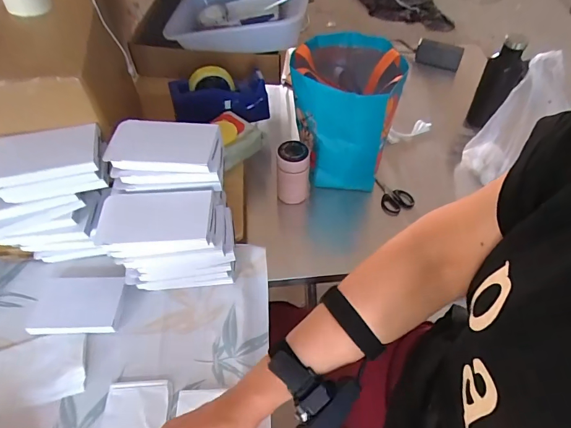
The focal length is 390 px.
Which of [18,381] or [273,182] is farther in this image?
[273,182]

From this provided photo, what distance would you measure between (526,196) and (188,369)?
19.55 inches

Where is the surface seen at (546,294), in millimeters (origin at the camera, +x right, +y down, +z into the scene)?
(153, 47, 220)

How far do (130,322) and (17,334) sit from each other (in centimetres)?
16.5

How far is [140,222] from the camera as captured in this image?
0.55 meters

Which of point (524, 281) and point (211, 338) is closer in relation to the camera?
point (524, 281)

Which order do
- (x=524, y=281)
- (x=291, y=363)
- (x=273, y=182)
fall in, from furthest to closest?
(x=273, y=182) > (x=291, y=363) > (x=524, y=281)

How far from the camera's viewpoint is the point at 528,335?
0.732 ft

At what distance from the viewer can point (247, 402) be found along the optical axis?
1.129 feet

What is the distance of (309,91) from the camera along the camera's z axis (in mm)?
707

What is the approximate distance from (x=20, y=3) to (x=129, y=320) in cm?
52.8

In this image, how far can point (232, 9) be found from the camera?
1.02 meters

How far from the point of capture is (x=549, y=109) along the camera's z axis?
0.76 metres

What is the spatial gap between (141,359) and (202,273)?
15.0 centimetres

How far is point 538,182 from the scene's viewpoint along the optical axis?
0.26m

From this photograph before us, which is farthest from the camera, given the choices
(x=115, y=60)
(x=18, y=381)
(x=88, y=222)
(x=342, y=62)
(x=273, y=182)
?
(x=273, y=182)

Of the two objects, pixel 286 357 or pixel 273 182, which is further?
pixel 273 182

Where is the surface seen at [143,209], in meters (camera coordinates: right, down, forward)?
(-0.203, -0.006, 0.570)

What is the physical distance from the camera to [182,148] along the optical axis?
2.127 ft

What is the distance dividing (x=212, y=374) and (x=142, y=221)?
0.24 meters

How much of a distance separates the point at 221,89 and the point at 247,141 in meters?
0.15

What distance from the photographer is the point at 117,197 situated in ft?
1.93

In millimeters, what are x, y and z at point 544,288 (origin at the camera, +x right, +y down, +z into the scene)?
(154, 44, 223)
